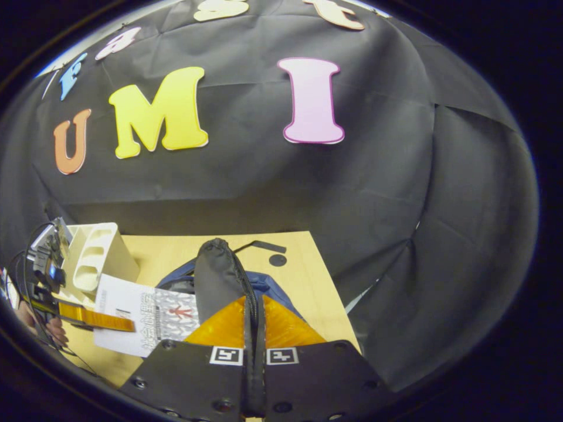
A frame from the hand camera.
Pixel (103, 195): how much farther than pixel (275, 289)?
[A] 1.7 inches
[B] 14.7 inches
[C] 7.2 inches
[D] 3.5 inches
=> [D]
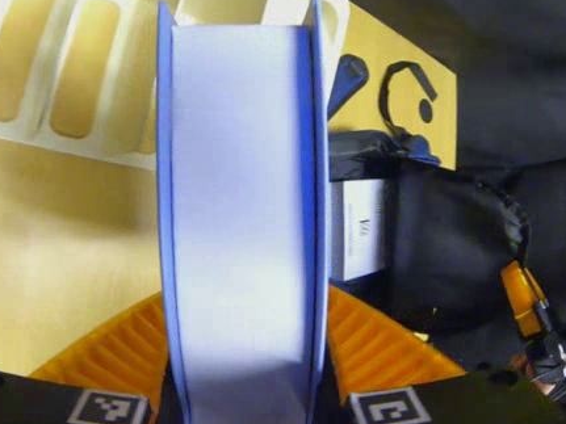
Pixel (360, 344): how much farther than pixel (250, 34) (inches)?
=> 0.9 inches
